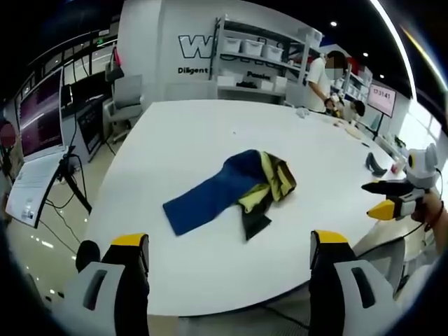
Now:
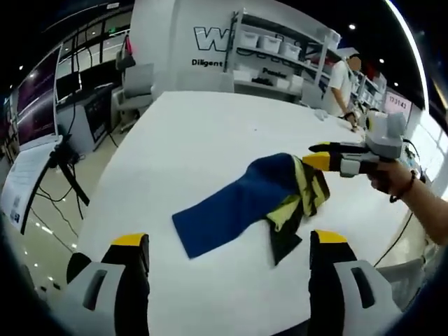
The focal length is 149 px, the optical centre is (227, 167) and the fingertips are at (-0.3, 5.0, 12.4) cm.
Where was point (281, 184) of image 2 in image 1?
[250, 175]
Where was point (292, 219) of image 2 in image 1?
[261, 203]
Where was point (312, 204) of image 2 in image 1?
[280, 191]
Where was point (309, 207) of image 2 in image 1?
[278, 194]
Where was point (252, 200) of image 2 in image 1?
[227, 190]
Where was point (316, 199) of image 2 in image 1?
[282, 186]
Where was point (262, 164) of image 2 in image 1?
[235, 160]
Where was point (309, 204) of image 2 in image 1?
[277, 191]
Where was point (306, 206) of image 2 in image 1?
[275, 193]
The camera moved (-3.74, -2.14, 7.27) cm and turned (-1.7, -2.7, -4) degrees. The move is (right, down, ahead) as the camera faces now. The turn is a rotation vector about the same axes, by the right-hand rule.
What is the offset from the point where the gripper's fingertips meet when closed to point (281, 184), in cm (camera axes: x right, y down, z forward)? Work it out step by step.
In image 1: (250, 175)
Lens distortion: too large to triangulate
Depth by eye ≈ 30.6 cm
Right of the camera ≈ 11.7 cm
Down from the camera ≈ 3.5 cm
From the fingertips = (right, down, depth) − fingertips = (11.7, 3.5, 30.6) − (-0.3, 5.0, 12.4) = (12.0, -1.5, 18.2) cm
If I closed now, would that point be between the fingertips? no
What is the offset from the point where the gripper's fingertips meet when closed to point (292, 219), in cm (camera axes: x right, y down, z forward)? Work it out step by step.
In image 1: (261, 203)
Lens distortion: too large to triangulate
Depth by eye ≈ 26.0 cm
Right of the camera ≈ 12.8 cm
Down from the camera ≈ 10.1 cm
From the fingertips = (right, down, depth) − fingertips = (12.8, 10.1, 26.0) − (-0.3, 5.0, 12.4) = (13.1, 5.1, 13.6) cm
If I closed now, would that point be between the fingertips? no
